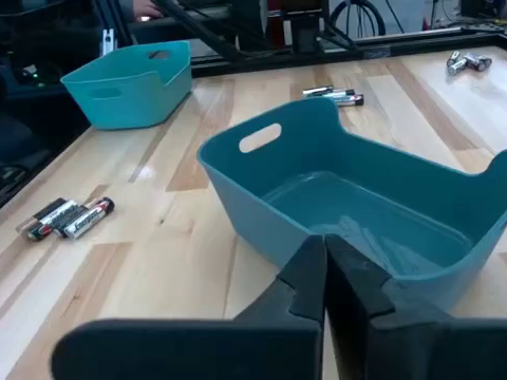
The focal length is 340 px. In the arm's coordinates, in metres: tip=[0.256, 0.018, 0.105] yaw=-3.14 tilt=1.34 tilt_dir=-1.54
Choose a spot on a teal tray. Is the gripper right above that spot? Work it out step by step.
Teal tray: at (369, 201)
Going straight down, the gripper lands: below the image
Error right in the image ≈ 0.050 m
Error up in the image ≈ 0.174 m
Image right, in the arm's axes = (cos(yaw), sin(yaw)) = (cos(-3.14), sin(-3.14)) = (-1.000, -0.002)
Image up, in the arm's axes = (-sin(yaw), cos(yaw)) = (0.002, -1.000)
Move = error right × image right + error up × image up = 0.050 × (-1.000, -0.002) + 0.174 × (0.002, -1.000) = (-0.050, -0.174) m
Target = tip + move = (0.256, 0.018) + (-0.050, -0.174) = (0.206, -0.156) m
Distance to move = √((-0.050)² + (-0.174)²) = 0.181 m
Lined up (within 0.02 m)? 0.181 ≥ 0.02, so no
